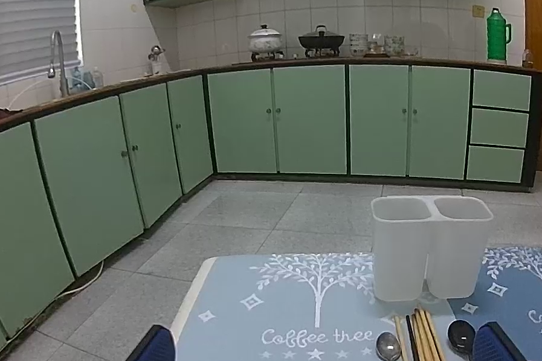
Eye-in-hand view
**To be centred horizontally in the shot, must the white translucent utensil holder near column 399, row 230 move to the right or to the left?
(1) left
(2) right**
1

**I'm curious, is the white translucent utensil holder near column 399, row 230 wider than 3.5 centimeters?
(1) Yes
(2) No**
1

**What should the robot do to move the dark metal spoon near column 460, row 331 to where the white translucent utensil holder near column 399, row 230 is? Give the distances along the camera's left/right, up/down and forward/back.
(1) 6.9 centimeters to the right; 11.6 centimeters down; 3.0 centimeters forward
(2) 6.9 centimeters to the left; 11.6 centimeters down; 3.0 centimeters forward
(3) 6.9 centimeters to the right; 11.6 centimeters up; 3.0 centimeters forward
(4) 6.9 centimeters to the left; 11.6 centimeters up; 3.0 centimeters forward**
4

